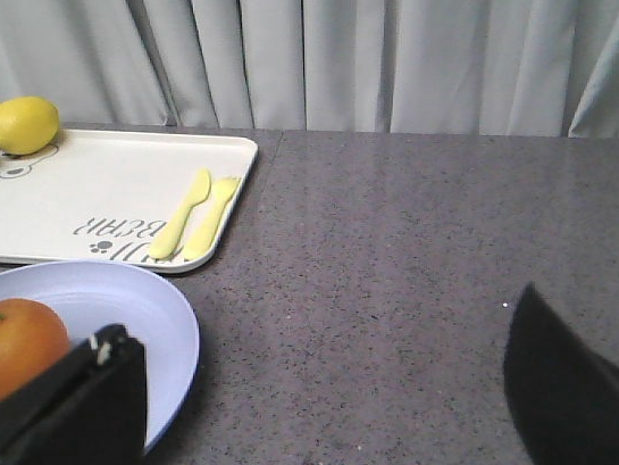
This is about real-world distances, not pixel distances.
What is the direct line distance between the spot at (x=59, y=222) and the spot at (x=517, y=373)? -> Around 52.8 cm
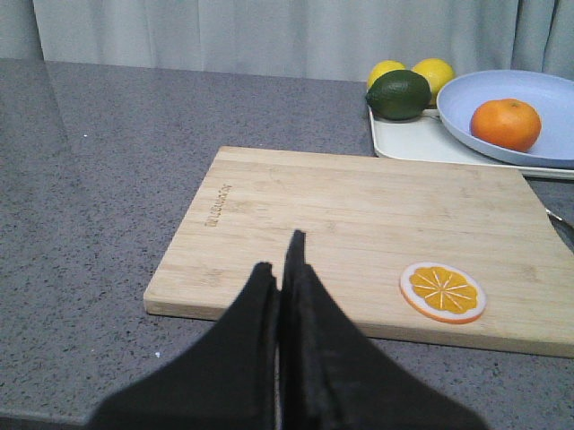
What is the direct line distance between the spot at (x=352, y=150) and the spot at (x=341, y=230)? -> Around 19.5 cm
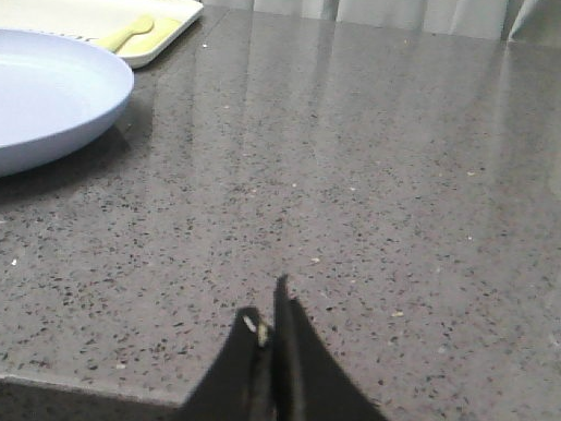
What is the direct line distance between the spot at (x=353, y=291) and the spot at (x=500, y=36)? -> Around 60.5 cm
